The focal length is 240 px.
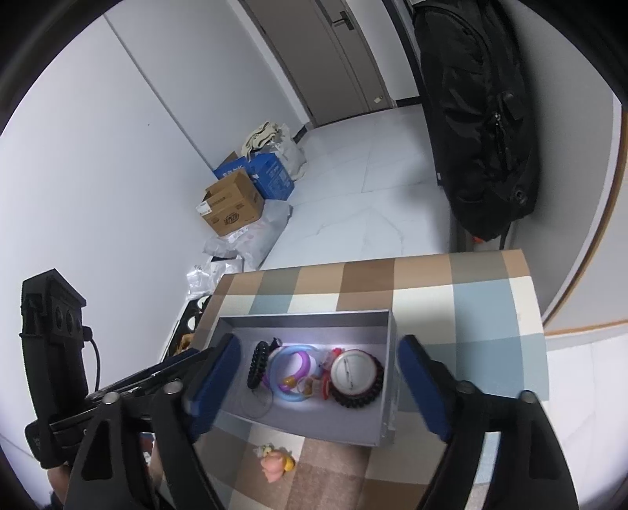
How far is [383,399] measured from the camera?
132mm

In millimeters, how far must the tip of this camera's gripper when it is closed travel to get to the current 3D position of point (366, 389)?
96

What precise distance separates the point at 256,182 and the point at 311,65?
155.1 cm

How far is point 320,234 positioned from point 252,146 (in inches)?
28.10

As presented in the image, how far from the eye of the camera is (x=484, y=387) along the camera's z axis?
148 millimetres

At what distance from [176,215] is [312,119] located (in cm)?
182.8

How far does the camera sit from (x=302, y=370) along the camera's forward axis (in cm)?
22.3

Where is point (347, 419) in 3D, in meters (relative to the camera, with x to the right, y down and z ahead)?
(0.023, 0.129, 0.183)

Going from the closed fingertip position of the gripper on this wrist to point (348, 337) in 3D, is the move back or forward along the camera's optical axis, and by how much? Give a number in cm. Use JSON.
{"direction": "forward", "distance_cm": 8.8}

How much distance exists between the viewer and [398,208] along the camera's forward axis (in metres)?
0.970

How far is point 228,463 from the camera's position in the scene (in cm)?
18.7

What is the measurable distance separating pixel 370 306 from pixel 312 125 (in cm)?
251.0

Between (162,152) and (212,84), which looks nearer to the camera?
(162,152)

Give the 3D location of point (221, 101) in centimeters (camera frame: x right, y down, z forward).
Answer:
(-66.7, -114.5, 121.7)

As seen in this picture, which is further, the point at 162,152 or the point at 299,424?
the point at 162,152

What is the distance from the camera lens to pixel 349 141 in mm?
1633

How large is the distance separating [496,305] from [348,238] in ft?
2.669

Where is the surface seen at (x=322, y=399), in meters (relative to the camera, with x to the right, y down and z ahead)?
(0.001, 0.119, 0.204)

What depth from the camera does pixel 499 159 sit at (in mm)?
242

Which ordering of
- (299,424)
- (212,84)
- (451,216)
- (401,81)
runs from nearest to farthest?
(299,424) → (451,216) → (212,84) → (401,81)

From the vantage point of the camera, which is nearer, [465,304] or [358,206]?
[465,304]

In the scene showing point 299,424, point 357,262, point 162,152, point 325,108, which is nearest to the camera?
point 299,424

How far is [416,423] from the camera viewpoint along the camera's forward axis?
0.158 meters

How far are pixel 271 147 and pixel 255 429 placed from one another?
55.70 inches

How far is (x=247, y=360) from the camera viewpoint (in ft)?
0.863

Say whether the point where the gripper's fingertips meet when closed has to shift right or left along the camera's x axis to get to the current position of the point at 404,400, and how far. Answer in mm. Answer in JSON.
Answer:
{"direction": "right", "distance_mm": 69}

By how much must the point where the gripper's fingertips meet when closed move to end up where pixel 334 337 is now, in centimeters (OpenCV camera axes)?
(1.2, 2.5, 9.3)
